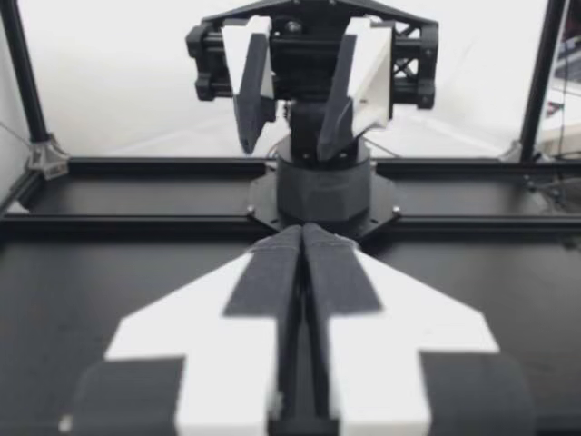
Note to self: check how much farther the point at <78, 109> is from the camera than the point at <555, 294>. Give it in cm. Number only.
25.8
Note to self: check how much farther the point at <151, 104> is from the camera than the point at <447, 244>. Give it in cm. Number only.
23.5
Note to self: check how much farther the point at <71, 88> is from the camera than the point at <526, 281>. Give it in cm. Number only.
21.6
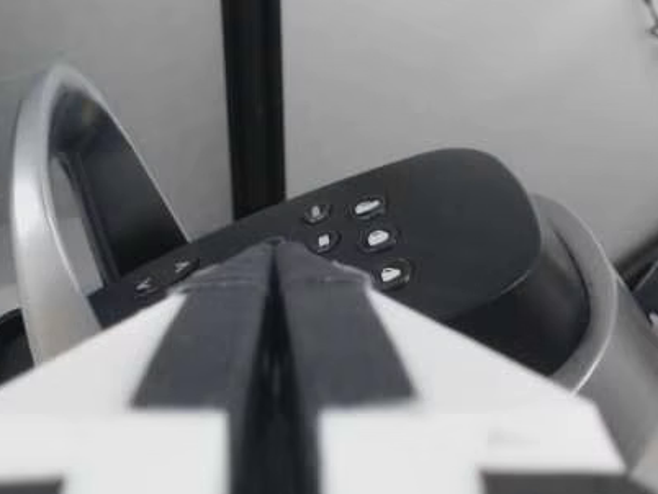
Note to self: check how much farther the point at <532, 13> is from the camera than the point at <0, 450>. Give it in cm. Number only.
56.7
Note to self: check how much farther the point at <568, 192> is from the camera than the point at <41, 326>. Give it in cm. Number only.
55.7
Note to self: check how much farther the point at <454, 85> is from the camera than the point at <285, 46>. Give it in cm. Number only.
12.3
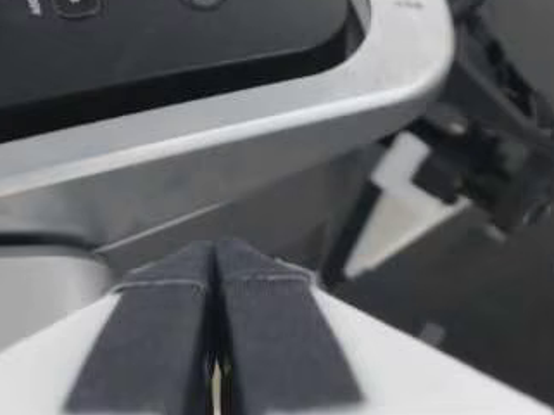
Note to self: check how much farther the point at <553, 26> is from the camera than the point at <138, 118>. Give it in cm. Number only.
42.2
